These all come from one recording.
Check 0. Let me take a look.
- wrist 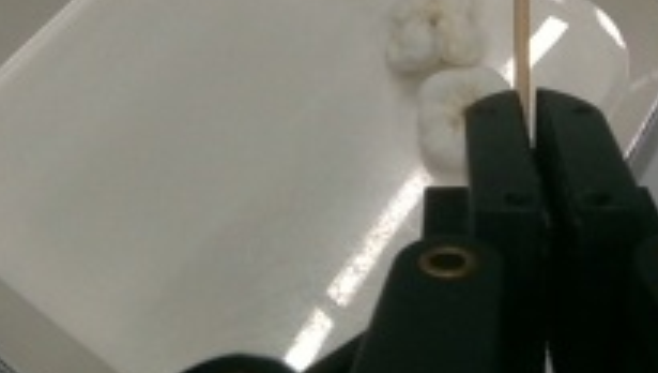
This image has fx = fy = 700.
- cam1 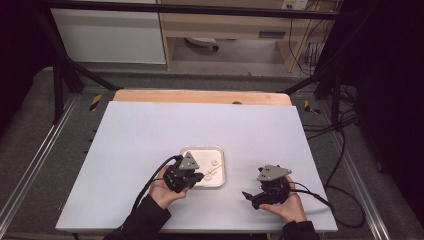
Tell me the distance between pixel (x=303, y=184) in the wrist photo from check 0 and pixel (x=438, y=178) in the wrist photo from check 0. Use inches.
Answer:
1.2 inches.
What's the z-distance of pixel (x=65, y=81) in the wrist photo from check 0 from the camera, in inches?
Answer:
7.3 inches.
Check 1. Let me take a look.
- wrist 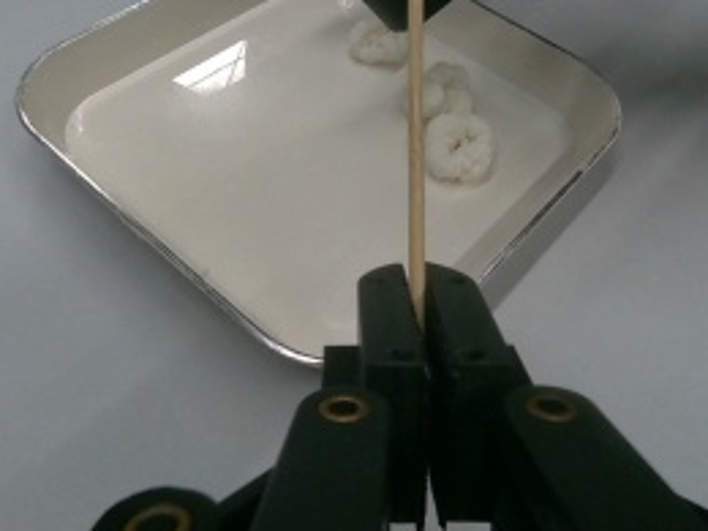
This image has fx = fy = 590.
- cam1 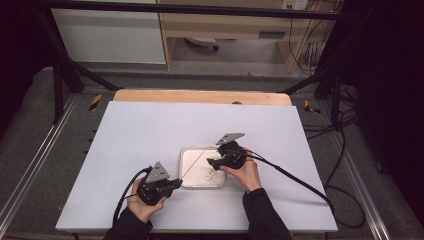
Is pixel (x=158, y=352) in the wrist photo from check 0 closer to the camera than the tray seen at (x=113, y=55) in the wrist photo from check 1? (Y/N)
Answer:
Y.
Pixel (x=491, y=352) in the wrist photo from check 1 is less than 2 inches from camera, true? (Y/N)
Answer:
N.
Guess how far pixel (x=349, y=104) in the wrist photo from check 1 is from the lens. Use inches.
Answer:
8.2 inches.
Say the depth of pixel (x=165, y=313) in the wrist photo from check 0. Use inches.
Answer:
6.3 inches.
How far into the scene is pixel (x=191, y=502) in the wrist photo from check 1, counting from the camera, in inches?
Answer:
2.3 inches.
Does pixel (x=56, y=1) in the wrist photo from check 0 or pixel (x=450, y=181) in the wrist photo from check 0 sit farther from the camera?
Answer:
Pixel (x=56, y=1) in the wrist photo from check 0.
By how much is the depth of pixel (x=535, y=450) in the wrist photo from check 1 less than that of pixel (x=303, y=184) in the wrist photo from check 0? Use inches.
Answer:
4.1 inches.
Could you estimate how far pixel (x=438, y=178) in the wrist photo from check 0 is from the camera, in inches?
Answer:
6.3 inches.
